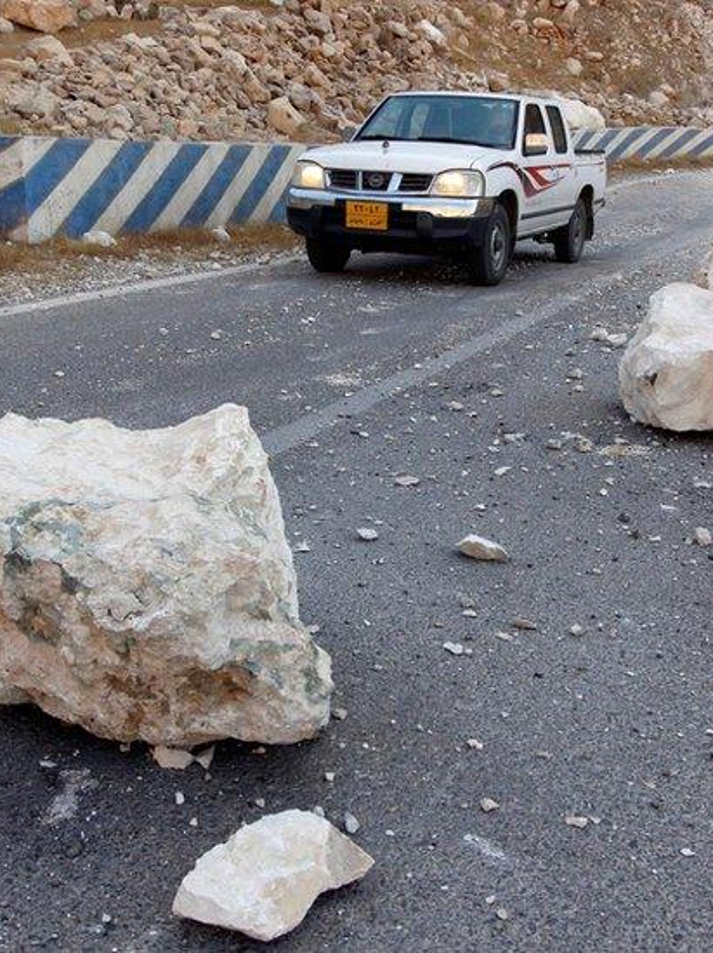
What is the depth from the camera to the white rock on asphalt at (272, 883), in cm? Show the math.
Edges: (179, 918), (319, 814)
Actual size across the view ~ 32.6 cm
Size in pixels = sqrt((319 - 179)**2 + (918 - 814)**2) = 174 px
Focal length ~ 1240 px
Depth = focal length * actual size / size in pixels = 1240 * 32.6 / 174 = 232.3 cm
